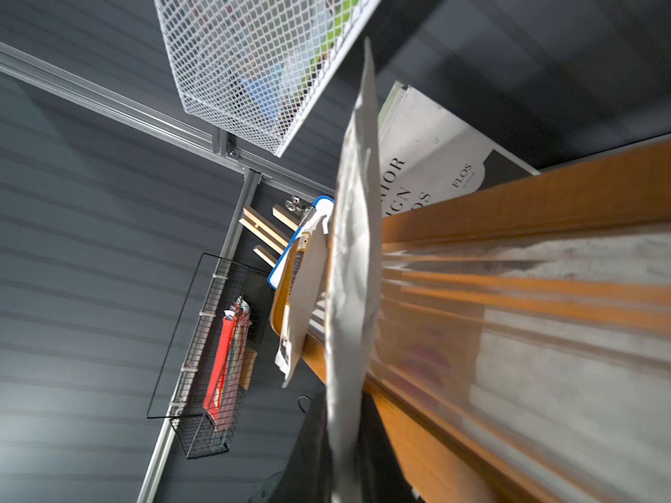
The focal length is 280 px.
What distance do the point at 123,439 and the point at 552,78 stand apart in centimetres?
96.6

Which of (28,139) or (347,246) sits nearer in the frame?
(347,246)

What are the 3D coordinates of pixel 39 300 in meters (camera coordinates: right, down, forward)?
(-0.612, 0.095, 0.609)

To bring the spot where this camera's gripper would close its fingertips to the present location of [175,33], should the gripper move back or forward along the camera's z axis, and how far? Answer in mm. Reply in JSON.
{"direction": "forward", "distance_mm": 105}

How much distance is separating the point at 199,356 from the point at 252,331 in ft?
0.559

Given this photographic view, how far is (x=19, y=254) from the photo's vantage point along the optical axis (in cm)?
60.0

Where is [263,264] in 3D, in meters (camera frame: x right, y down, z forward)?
(-0.191, 0.032, 0.760)

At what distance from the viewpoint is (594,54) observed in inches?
9.60

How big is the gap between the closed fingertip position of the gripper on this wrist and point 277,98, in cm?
23.3

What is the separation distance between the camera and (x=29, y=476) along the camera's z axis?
598mm

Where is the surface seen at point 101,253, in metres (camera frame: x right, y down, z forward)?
(-0.520, 0.003, 0.648)

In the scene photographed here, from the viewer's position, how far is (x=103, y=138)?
65.5cm

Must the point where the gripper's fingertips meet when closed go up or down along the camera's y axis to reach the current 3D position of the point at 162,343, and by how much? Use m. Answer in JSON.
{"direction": "down", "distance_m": 0.154}

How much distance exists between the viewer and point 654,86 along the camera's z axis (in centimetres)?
25.2

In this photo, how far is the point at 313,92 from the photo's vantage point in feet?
0.698

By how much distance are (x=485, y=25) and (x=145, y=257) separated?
749mm

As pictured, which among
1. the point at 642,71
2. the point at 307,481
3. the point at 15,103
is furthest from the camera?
the point at 15,103

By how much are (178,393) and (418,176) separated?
708 mm

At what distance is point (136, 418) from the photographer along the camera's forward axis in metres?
0.664

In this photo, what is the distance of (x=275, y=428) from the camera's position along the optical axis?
774 mm

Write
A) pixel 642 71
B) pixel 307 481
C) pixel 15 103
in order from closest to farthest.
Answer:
1. pixel 307 481
2. pixel 642 71
3. pixel 15 103

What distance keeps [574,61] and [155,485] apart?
3.297 feet

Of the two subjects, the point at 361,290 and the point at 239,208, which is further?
the point at 239,208

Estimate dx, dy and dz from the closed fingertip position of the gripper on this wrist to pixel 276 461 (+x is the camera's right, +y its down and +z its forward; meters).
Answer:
(-0.160, 0.476, 0.677)

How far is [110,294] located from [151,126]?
1.218 ft

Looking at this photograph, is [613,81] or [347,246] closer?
[347,246]

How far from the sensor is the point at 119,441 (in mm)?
651
